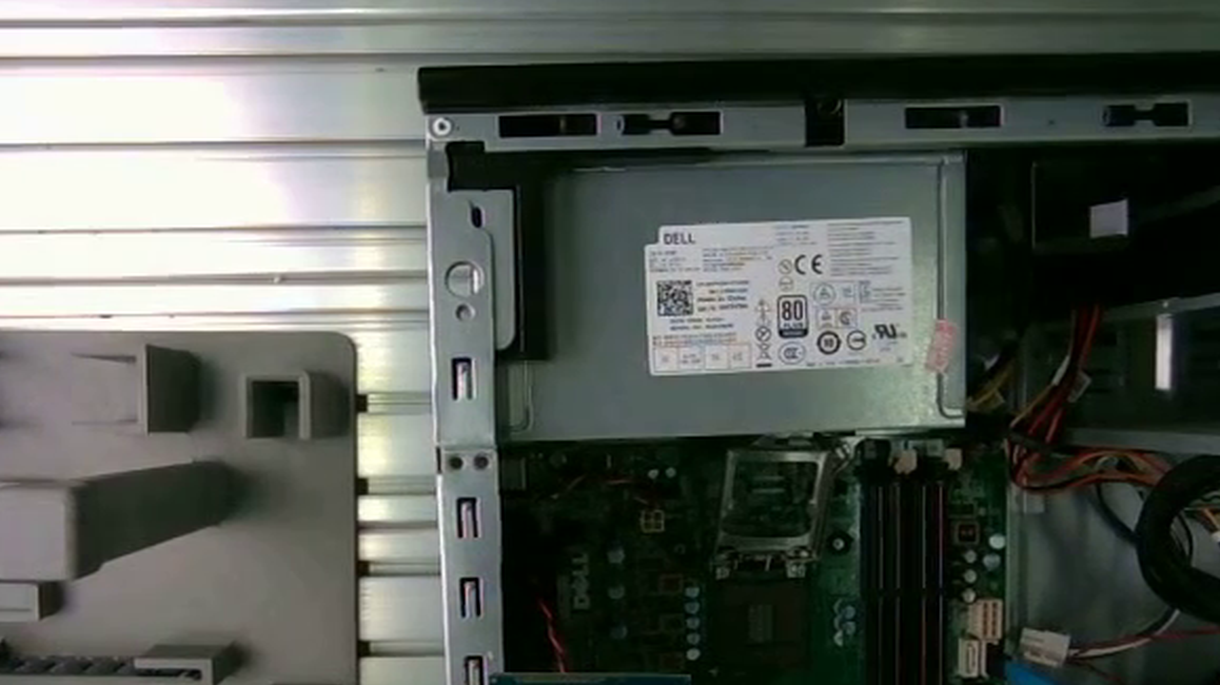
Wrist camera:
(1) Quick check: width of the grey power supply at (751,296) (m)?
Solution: 0.079 m
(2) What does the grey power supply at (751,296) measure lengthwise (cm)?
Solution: 12.1 cm
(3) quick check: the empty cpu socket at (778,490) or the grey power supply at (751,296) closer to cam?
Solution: the grey power supply
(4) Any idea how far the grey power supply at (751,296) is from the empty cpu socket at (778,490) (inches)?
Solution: 6.5 in
